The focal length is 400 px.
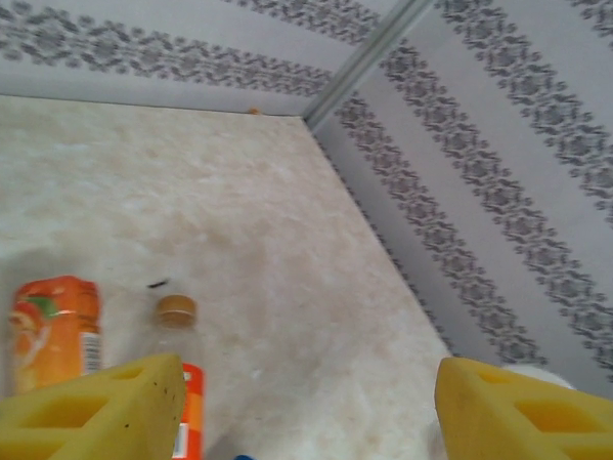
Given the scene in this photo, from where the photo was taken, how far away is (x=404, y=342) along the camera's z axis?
2.074 feet

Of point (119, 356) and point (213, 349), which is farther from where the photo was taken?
point (213, 349)

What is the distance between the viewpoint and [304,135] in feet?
2.580

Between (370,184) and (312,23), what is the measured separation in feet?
1.067

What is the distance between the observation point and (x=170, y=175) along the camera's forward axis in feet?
1.701

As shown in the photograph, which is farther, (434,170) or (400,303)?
(434,170)

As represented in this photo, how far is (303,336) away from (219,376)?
131mm

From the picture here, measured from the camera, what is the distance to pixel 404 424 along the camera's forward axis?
0.538 metres

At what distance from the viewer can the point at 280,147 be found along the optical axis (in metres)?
0.715

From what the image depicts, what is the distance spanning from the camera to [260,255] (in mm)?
541

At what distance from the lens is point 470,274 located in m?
0.725

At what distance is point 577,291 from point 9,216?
0.754 m

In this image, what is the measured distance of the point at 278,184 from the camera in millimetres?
651

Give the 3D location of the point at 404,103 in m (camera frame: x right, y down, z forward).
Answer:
(0.182, -0.233, 0.744)

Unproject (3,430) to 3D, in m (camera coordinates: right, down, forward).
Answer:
(-0.045, 0.030, 0.060)

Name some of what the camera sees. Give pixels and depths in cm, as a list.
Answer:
- brown-capped bottle (192, 414): 31.7 cm
- orange bottle (53, 328): 28.8 cm

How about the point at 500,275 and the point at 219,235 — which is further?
the point at 500,275

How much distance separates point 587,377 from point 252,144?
25.94 inches
